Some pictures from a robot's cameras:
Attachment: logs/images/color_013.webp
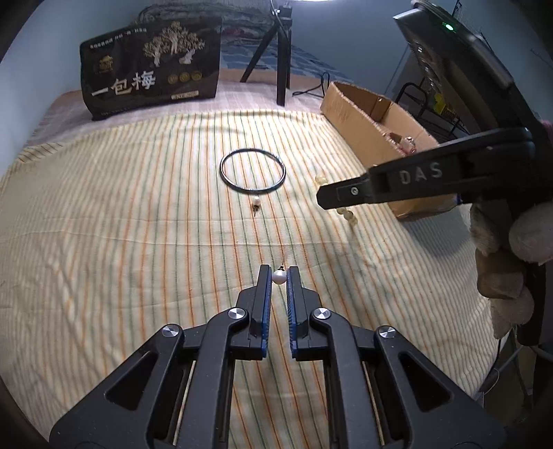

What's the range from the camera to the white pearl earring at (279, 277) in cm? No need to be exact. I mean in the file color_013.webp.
12
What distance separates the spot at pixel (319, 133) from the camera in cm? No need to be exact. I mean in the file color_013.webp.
30
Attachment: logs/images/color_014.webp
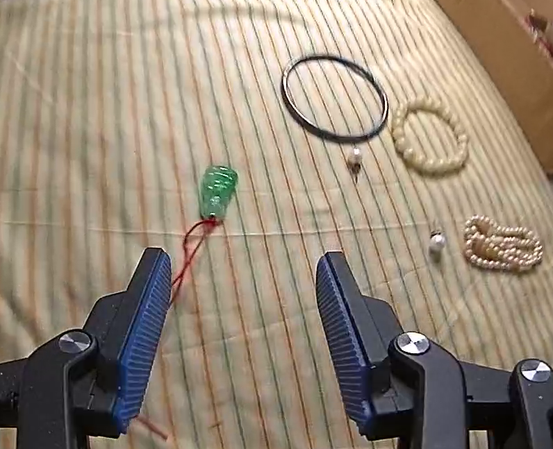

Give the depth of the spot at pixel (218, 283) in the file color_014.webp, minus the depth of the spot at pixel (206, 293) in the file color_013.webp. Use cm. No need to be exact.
5
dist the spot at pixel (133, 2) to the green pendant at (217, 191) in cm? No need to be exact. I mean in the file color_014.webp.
15
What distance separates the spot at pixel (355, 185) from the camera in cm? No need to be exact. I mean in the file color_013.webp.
12
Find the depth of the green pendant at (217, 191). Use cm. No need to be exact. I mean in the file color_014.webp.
21
